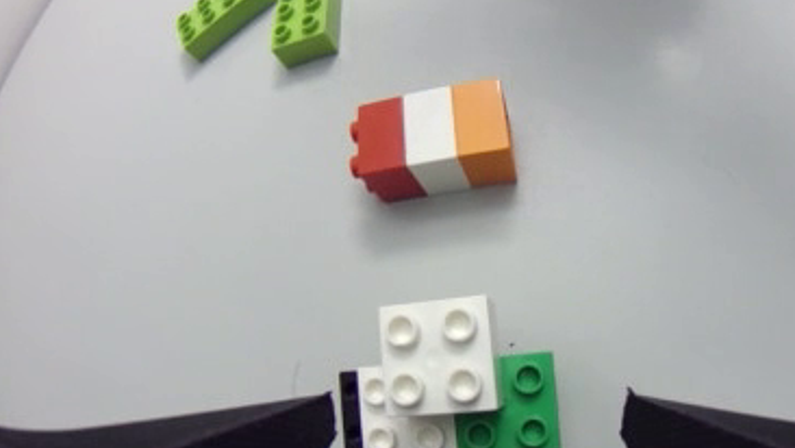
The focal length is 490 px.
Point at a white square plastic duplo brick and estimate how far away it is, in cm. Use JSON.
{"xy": [437, 333], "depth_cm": 13.4}
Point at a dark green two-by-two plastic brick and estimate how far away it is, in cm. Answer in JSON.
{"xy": [513, 431], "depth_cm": 14.3}
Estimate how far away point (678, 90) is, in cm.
19.5
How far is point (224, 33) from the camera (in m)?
0.246
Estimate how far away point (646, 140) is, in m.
0.193
